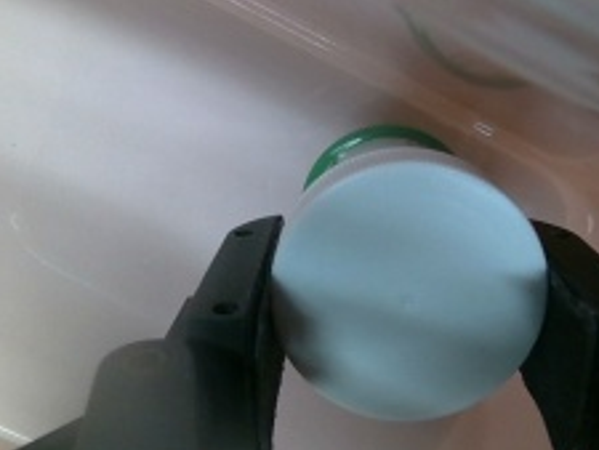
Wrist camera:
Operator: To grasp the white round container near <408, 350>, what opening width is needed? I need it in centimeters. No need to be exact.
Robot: roughly 4 cm
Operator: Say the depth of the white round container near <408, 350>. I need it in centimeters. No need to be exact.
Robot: roughly 9 cm
